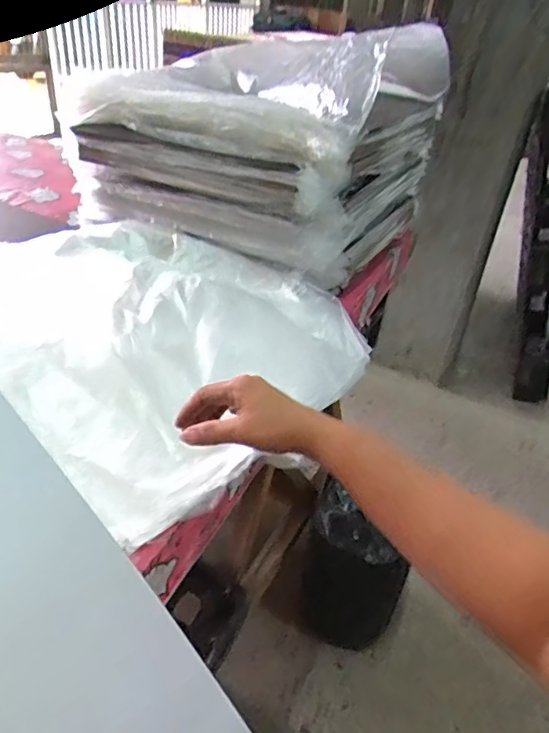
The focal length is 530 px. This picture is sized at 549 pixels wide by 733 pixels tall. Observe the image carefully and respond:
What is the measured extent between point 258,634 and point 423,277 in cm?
125.4

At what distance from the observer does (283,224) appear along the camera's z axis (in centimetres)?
75.7

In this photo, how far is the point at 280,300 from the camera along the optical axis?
764mm

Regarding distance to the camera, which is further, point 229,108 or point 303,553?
point 303,553

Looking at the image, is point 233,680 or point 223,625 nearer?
point 223,625

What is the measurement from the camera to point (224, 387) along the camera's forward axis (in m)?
0.453

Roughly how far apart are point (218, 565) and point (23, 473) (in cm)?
85.0

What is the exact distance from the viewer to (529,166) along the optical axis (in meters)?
2.097

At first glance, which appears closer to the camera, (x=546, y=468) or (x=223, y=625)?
(x=223, y=625)

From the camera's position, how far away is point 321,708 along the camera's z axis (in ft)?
3.705

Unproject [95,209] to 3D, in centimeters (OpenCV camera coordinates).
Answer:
(-31.1, -27.3, 92.9)

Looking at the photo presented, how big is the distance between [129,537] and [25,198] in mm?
880

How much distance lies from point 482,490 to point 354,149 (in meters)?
1.462

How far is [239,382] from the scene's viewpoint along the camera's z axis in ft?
1.469

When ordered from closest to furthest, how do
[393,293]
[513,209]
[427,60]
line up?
1. [427,60]
2. [393,293]
3. [513,209]

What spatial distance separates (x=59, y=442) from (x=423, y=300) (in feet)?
5.395

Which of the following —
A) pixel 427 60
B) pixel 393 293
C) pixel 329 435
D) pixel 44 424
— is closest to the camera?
pixel 329 435

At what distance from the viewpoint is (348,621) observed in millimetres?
1243

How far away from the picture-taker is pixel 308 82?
785 millimetres

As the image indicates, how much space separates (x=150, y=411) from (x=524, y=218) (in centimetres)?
225.4

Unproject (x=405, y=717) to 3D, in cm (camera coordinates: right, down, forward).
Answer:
(27.9, 75.1, 114.4)

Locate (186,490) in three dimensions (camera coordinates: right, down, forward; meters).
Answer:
(-0.079, 0.111, 0.480)

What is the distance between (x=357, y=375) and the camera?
692 millimetres
